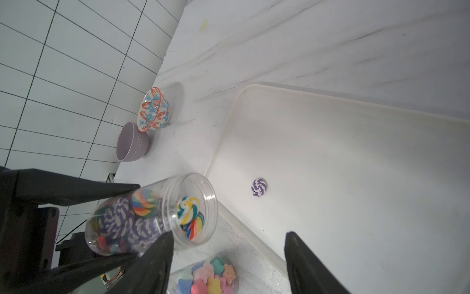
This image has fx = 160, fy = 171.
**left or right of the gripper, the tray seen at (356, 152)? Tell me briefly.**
I'd say right.

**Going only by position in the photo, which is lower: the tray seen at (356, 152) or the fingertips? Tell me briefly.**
The fingertips are lower in the photo.

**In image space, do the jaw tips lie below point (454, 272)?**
No.

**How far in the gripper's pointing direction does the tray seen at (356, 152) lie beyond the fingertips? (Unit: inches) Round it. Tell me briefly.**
Close to 4 inches.

